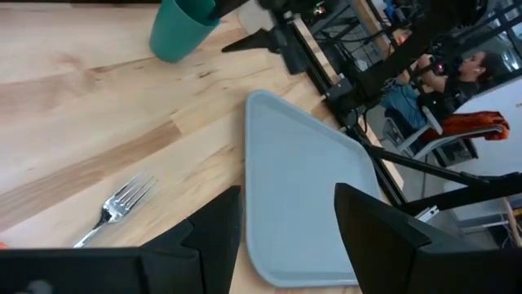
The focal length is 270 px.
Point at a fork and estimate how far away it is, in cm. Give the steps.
Location: (118, 205)
Edges: (105, 202), (120, 219)
Apparent span = √((120 − 105)² + (219 − 202)²) = 23 px
Physical span ≈ 2.5 cm
Depth = focal length × physical span / apparent span = 270 × 2.5 / 23 = 29.3 cm
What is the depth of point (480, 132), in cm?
234.8
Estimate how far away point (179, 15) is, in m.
0.346
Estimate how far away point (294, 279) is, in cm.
40.5
